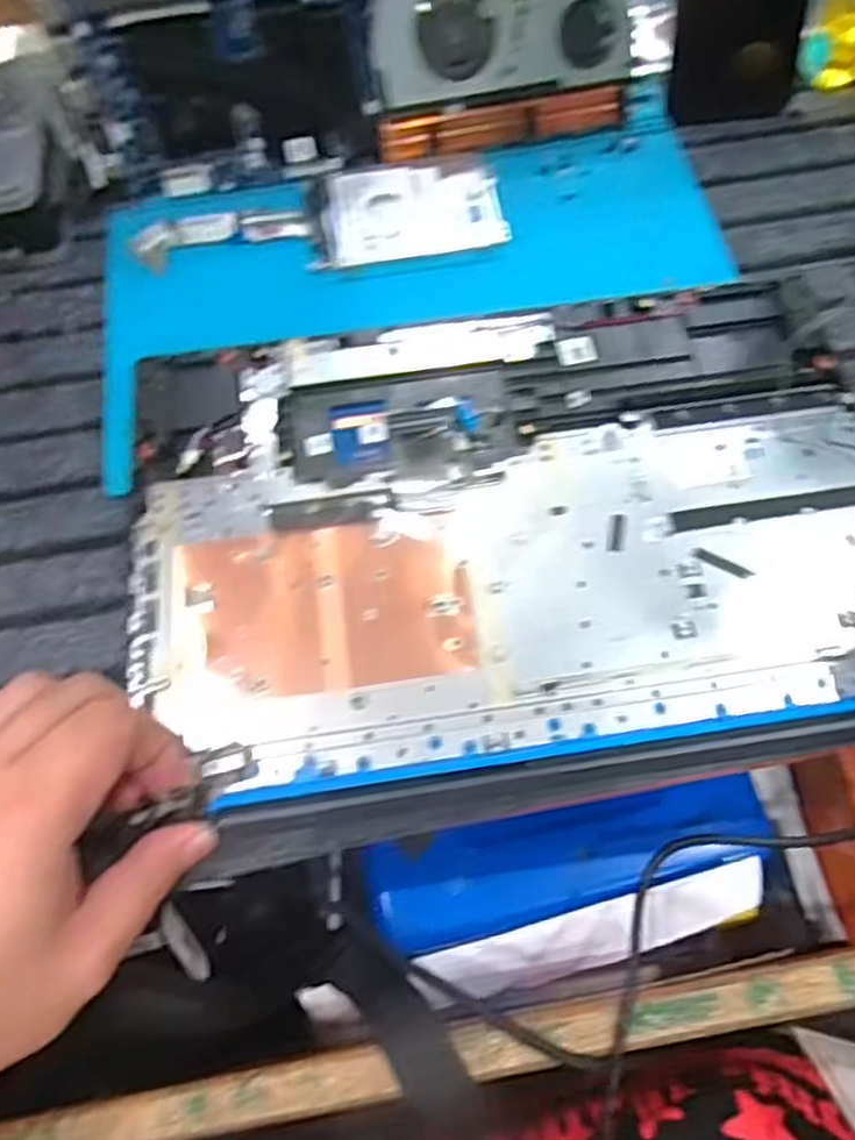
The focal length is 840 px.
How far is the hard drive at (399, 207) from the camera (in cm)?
48.1
